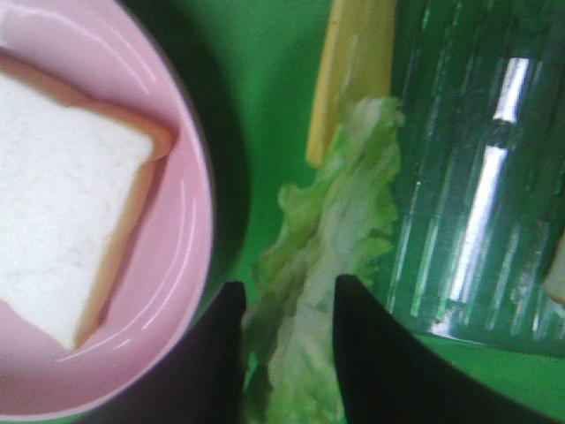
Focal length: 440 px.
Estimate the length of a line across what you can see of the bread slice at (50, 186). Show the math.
True span ≈ 9.8 cm
Edge pixels: (4, 301), (87, 96)
Span in the image = √((87 - 4)² + (301 - 96)²) = 221 px
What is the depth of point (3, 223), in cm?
18.6
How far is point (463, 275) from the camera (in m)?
0.19
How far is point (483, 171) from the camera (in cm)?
18.0
